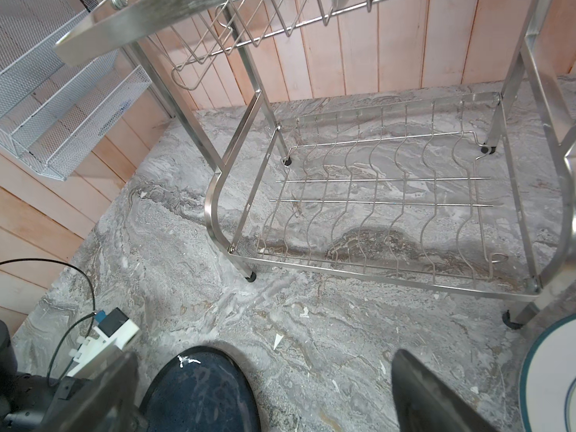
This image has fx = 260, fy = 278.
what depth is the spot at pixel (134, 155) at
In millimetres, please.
747 millimetres
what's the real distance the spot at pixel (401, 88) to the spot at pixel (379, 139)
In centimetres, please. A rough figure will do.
15 centimetres
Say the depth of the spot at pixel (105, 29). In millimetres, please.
123 millimetres
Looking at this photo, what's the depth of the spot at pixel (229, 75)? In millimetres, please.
670 millimetres
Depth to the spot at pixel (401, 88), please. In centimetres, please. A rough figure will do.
55 centimetres
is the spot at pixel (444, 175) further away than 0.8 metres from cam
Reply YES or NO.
NO
